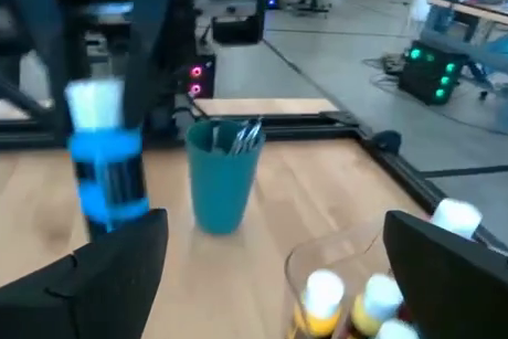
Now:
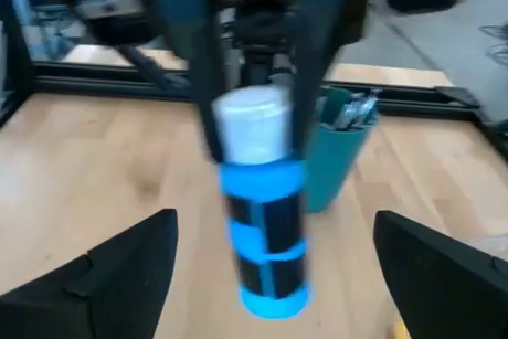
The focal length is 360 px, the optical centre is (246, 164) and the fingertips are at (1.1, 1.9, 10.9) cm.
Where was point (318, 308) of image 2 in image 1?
[233, 315]
